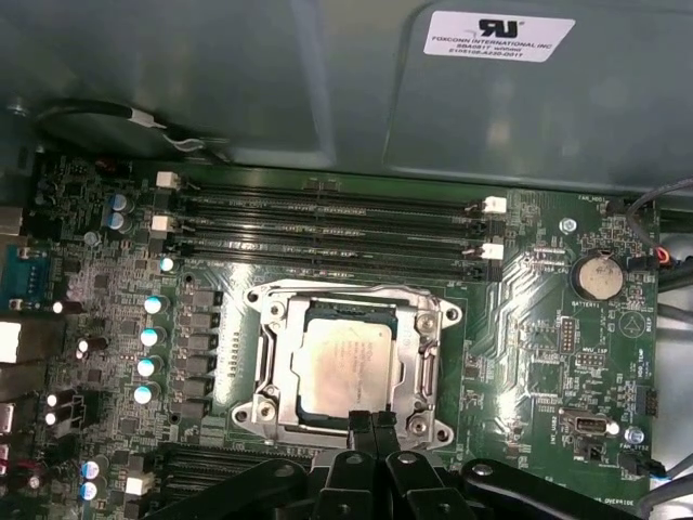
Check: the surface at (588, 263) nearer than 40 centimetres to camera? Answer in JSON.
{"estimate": true}
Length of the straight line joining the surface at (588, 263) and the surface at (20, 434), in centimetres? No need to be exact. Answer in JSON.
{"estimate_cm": 27}
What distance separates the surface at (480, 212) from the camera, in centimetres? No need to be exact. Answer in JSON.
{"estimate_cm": 19}
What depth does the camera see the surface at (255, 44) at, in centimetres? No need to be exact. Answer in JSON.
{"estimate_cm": 11}
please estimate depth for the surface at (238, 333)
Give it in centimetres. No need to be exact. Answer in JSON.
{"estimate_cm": 20}
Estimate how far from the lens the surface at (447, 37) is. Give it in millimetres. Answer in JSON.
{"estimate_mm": 98}
